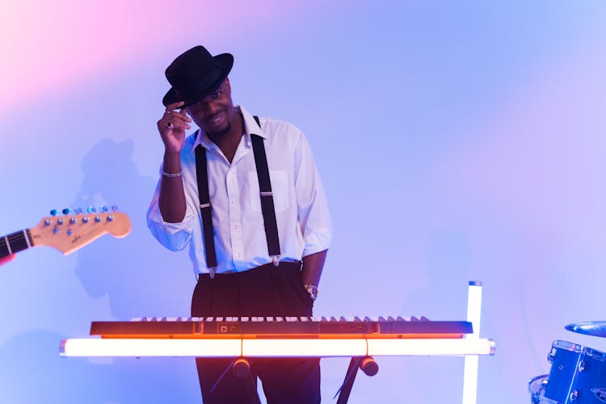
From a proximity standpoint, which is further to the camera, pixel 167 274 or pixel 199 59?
pixel 167 274

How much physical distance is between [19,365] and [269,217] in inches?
78.9

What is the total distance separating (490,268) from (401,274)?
1.91 ft

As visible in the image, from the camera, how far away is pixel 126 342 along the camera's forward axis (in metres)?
1.85

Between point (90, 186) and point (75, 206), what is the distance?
14 centimetres

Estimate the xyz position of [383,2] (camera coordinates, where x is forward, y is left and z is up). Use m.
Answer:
(3.89, -0.49, 1.22)

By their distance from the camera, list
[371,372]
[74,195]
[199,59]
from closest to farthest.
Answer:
[371,372] < [199,59] < [74,195]

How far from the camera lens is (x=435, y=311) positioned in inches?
156

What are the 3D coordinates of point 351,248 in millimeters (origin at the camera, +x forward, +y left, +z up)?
(3865, -293, -283)

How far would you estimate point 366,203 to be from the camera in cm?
387

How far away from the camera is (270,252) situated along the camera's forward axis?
2600mm

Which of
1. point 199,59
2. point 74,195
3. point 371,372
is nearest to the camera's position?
point 371,372

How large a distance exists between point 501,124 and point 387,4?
104 centimetres

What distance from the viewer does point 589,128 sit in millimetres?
4074

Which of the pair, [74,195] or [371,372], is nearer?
[371,372]

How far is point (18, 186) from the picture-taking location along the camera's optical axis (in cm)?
360

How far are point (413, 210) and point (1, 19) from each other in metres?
2.63

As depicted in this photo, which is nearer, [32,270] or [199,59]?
[199,59]

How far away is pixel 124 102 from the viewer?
3.66 metres

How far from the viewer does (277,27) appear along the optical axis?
3791 mm

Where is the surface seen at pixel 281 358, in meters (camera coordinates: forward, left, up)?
(2.49, 0.08, -0.61)

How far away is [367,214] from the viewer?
3873 millimetres

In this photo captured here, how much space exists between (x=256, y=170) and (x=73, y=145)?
4.83 feet
